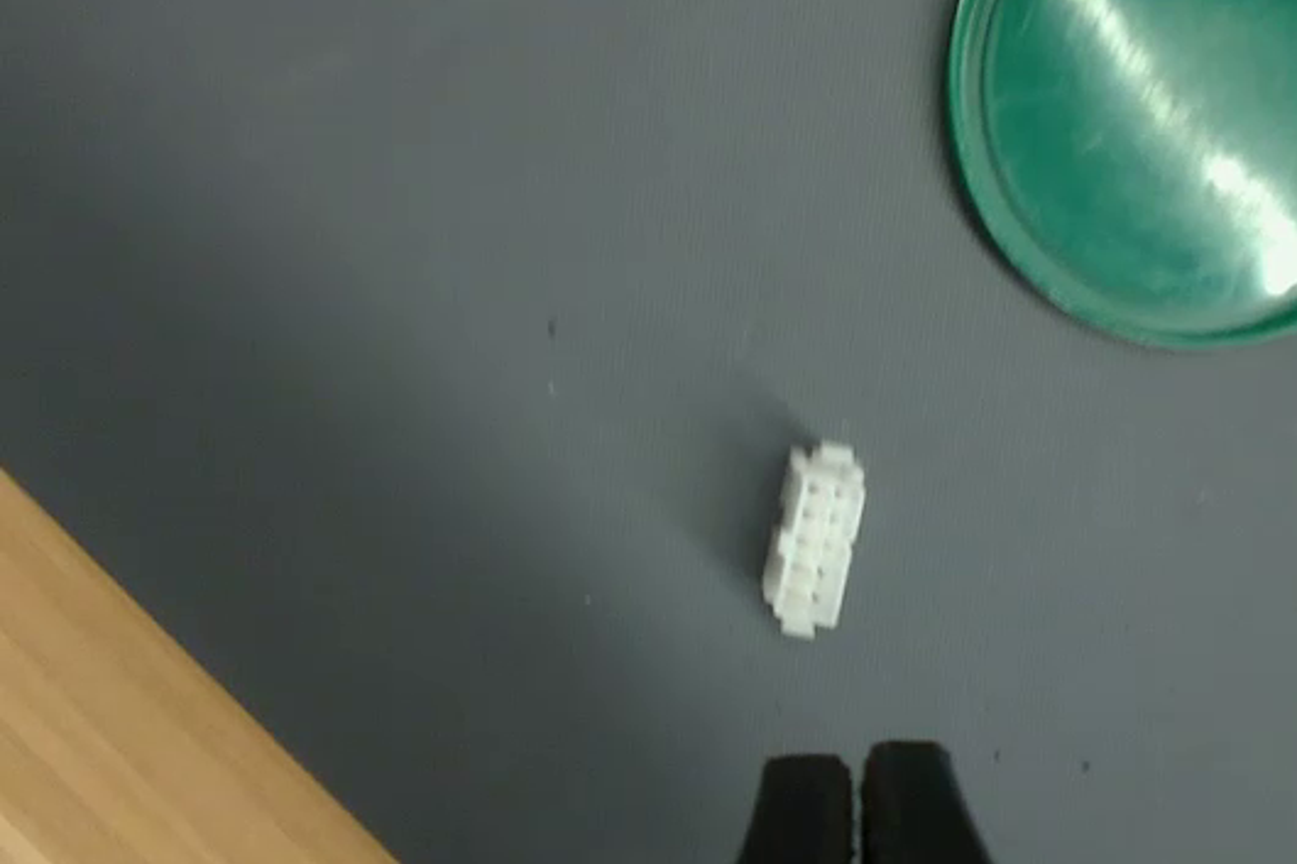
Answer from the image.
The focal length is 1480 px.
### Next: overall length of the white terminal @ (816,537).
1.2 inches

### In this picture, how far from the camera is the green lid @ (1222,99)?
9.3 inches

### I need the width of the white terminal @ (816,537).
0.5 inches

